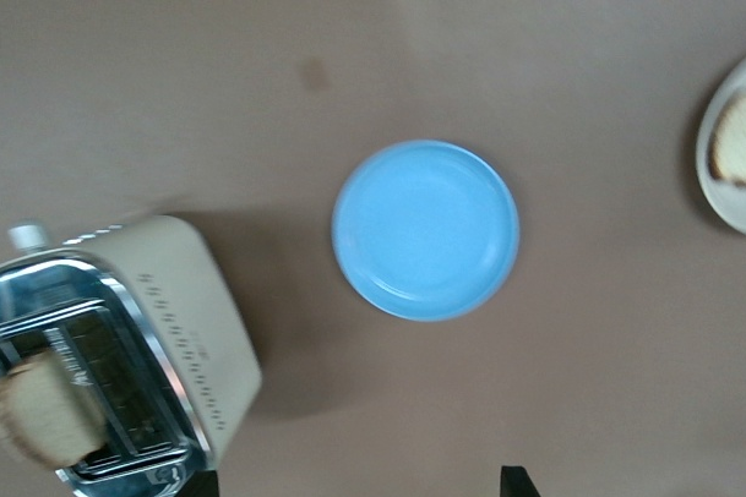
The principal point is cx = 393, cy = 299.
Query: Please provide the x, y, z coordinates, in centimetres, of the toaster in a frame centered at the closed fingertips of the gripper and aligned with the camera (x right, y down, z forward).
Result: (-20.4, -5.7, 22.3)
